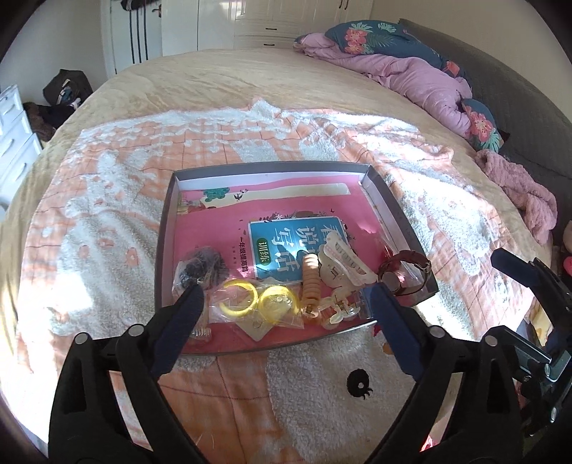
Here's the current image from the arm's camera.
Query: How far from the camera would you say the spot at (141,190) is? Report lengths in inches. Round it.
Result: Approx. 11 inches.
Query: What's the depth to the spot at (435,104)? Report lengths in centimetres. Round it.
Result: Approx. 72 centimetres.
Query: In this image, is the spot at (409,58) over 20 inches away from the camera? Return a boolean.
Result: True
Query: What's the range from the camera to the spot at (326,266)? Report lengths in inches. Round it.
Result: Approx. 9 inches.
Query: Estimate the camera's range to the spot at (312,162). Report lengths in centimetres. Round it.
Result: Approx. 31 centimetres.
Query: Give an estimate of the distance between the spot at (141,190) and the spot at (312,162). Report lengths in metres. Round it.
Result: Approx. 0.26 metres.
